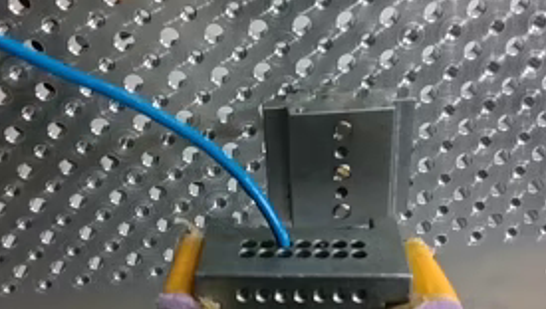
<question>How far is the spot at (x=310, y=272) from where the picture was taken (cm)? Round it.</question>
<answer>11 cm.</answer>
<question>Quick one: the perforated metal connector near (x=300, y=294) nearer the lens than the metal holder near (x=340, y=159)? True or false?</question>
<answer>True.</answer>
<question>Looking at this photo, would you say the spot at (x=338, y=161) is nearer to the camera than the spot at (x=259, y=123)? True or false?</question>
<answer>True.</answer>
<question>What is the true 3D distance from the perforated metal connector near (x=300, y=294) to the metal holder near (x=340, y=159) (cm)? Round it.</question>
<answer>7 cm.</answer>
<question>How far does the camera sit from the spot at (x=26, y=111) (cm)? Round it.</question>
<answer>29 cm.</answer>
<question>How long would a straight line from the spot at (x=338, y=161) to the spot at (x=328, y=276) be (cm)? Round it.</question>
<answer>7 cm.</answer>
